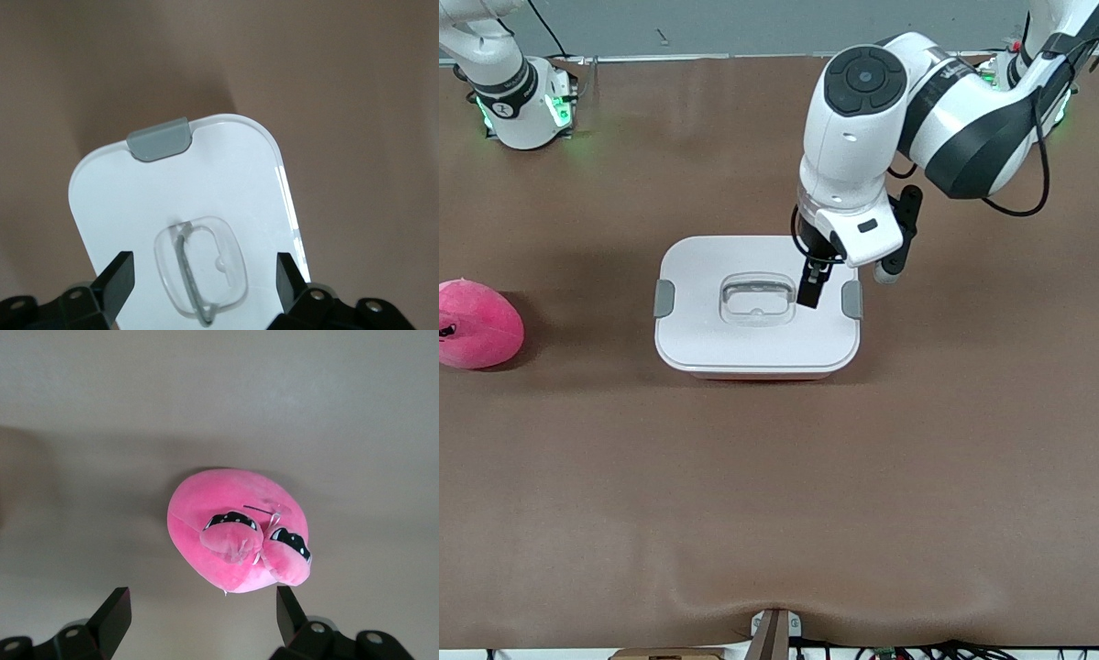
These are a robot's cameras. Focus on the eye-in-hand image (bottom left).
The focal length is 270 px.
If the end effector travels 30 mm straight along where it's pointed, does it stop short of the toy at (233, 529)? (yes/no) yes
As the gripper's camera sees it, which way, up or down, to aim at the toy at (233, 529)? up
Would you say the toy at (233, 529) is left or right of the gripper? right
